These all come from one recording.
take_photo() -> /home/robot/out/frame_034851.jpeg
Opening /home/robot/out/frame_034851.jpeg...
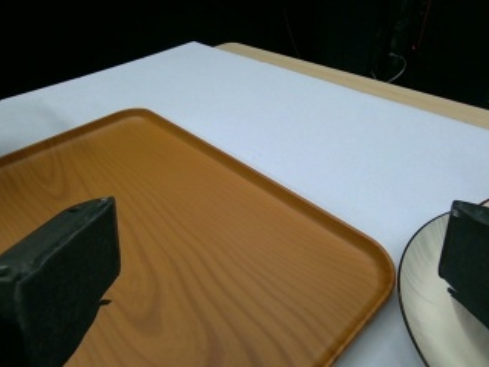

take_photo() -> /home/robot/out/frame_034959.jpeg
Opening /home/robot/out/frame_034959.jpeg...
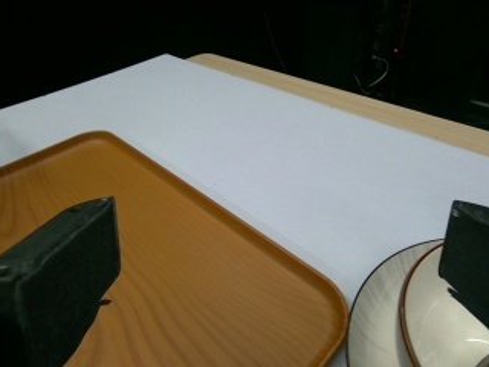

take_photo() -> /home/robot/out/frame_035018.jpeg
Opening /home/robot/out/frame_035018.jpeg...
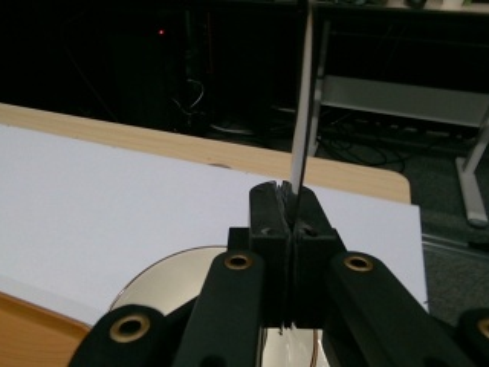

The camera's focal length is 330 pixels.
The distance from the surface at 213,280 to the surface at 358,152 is 189.8 centimetres.
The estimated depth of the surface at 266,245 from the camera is 7.7 centimetres.
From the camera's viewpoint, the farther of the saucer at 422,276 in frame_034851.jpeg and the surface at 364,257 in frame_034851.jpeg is the surface at 364,257 in frame_034851.jpeg.
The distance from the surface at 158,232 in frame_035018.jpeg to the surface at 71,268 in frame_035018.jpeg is 8.3 centimetres.
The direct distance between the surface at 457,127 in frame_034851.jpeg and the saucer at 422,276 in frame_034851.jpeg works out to 25.0 centimetres.
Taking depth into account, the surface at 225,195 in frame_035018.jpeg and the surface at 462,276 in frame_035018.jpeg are 115.5 centimetres apart.
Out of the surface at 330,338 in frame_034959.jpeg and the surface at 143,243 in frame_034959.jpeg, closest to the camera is the surface at 330,338 in frame_034959.jpeg.
